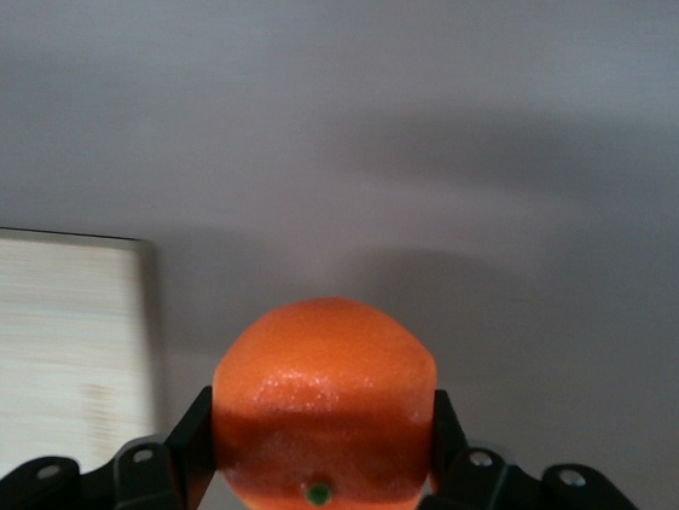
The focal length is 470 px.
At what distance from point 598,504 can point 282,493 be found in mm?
82

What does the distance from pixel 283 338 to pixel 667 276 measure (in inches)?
8.73

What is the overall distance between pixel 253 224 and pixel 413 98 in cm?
10.2

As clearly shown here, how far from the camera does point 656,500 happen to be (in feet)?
0.974

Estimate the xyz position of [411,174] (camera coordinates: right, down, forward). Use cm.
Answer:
(3.6, -4.0, 23.3)

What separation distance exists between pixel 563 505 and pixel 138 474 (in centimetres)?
9.3

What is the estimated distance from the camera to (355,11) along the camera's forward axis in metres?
0.209

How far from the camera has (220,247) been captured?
25.1 cm

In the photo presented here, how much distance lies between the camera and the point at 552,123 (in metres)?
0.222

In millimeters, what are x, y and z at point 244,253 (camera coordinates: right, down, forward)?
(-50, -1, 251)

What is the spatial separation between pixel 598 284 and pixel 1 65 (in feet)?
1.050

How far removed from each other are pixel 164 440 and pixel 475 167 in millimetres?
181

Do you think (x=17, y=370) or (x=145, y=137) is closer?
(x=145, y=137)

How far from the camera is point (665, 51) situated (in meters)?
0.209

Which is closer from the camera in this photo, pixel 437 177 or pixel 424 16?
pixel 424 16

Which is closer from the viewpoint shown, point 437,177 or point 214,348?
point 437,177

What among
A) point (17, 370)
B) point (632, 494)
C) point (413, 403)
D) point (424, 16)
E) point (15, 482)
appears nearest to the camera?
point (15, 482)

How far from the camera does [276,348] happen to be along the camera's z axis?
0.137 m

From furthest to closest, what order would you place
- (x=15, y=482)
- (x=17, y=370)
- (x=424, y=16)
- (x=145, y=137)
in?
(x=17, y=370)
(x=145, y=137)
(x=424, y=16)
(x=15, y=482)

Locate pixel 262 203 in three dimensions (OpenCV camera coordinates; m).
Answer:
(-0.039, -0.026, 0.242)

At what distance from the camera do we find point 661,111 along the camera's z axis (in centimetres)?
21.8

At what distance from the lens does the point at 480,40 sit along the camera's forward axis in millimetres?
211

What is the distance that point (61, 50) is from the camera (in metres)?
0.220
